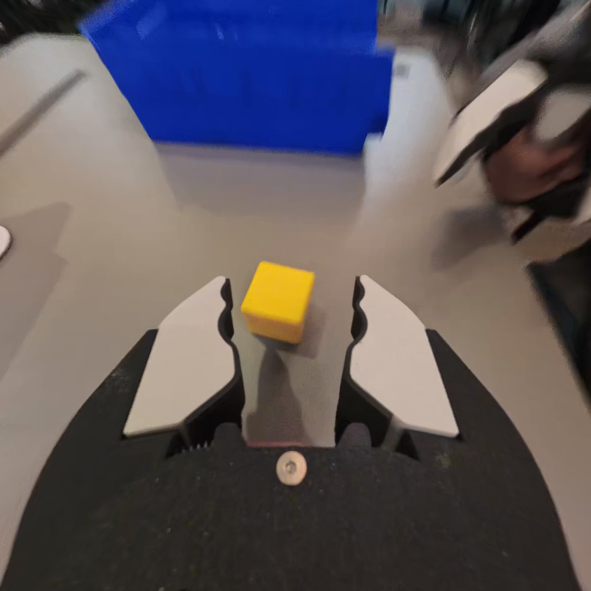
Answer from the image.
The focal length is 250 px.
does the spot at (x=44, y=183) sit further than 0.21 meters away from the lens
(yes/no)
yes
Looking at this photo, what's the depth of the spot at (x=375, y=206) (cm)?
approx. 26.8 centimeters
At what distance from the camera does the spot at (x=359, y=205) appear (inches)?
approx. 10.6 inches
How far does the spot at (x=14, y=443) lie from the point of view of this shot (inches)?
approx. 6.2 inches
